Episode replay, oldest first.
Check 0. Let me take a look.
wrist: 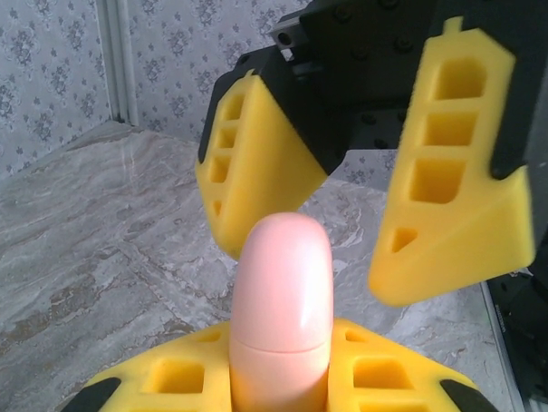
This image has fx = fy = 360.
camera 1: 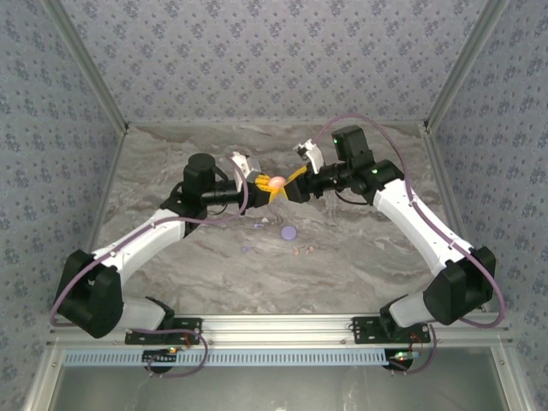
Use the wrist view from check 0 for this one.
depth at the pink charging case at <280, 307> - 6.3 cm
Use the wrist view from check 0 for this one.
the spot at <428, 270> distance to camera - 7.2 cm
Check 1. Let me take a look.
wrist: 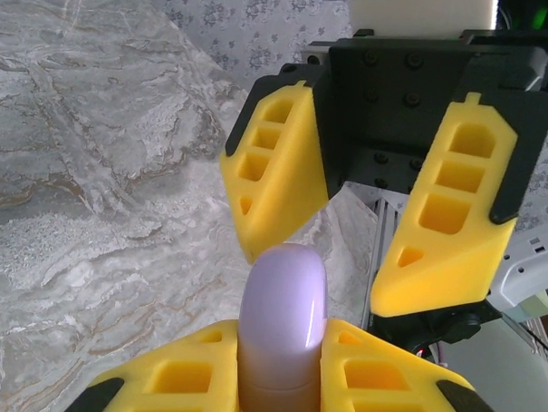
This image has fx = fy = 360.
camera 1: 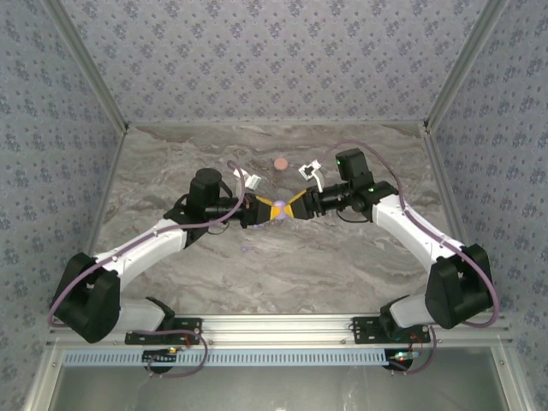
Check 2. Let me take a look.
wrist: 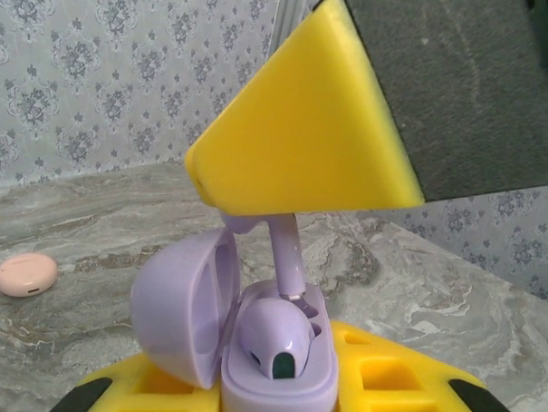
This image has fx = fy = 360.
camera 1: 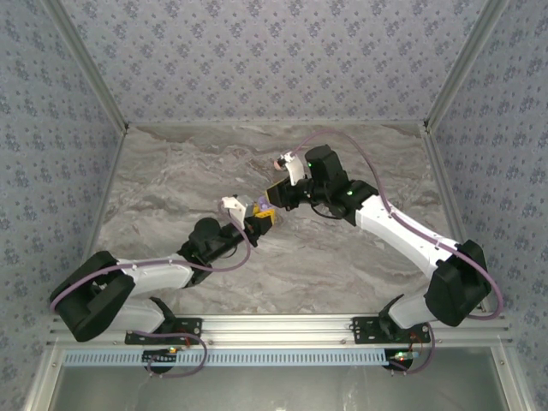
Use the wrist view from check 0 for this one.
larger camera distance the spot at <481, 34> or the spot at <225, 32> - the spot at <225, 32>
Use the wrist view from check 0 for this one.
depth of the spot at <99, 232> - 47.1 cm
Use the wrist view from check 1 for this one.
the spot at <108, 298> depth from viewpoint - 28.0 cm
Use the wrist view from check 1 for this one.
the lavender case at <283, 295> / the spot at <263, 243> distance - 4.2 cm
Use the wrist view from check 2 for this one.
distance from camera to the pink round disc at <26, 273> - 31.6 cm
